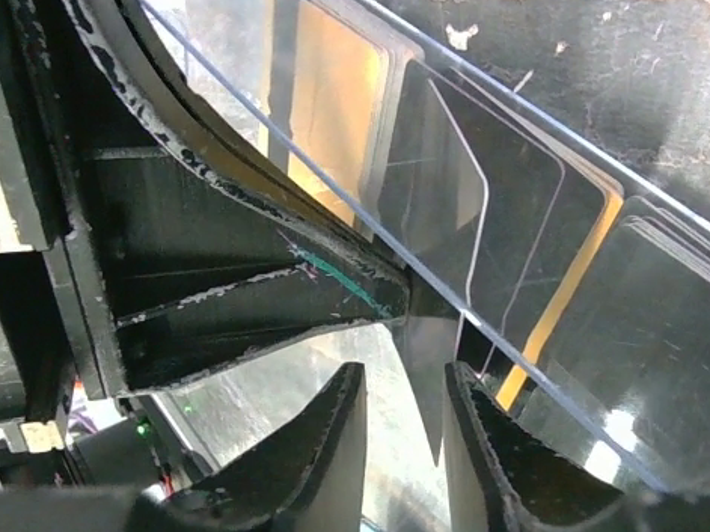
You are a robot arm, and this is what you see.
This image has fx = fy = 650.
Of the spot at (23, 0) and the spot at (700, 443), the one nearer the lens is the spot at (23, 0).
Of the spot at (495, 369) and the spot at (480, 45), the one nearer the lens is the spot at (480, 45).
Of the spot at (106, 287) and the spot at (514, 413), the one nearer the lens is the spot at (106, 287).
